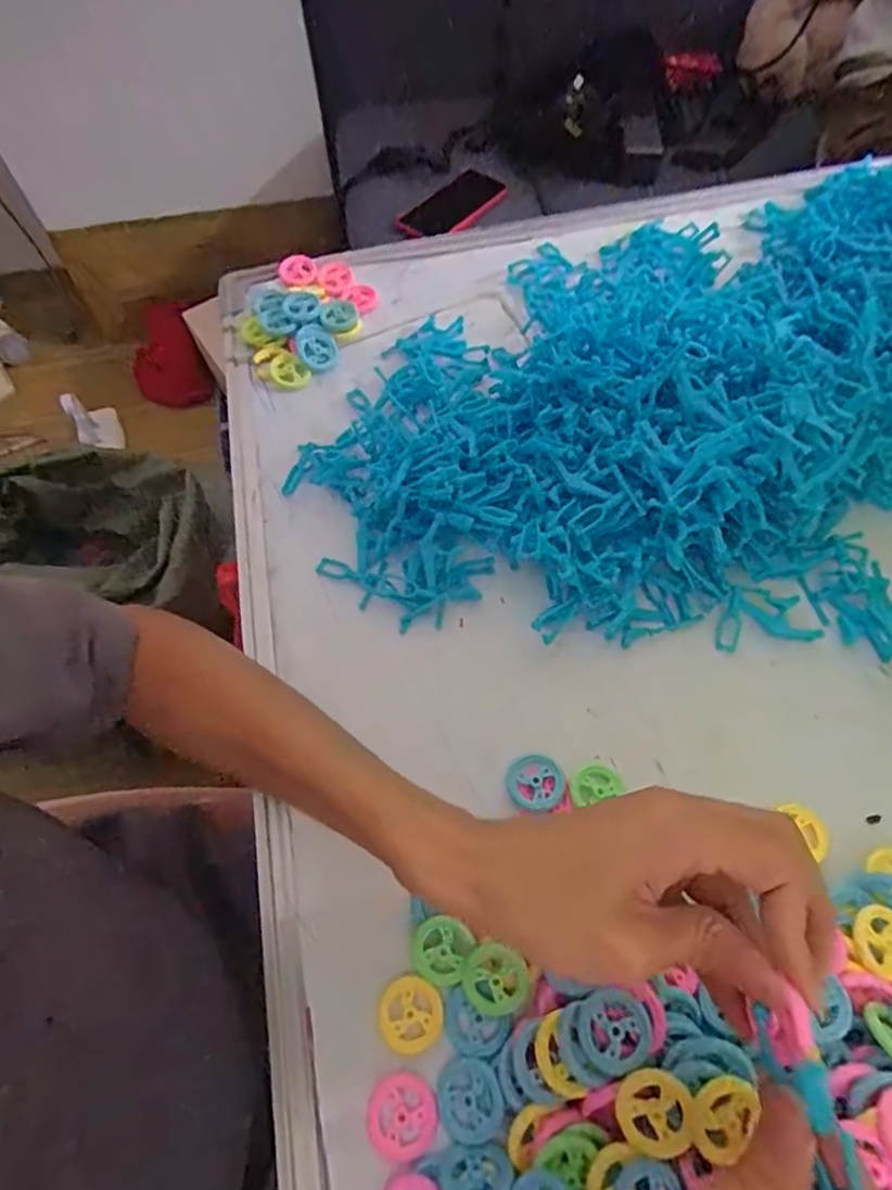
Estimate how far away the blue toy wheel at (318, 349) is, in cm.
47.4
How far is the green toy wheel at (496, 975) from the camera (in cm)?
29.0
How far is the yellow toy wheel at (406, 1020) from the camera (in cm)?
29.2
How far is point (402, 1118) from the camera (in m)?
0.272
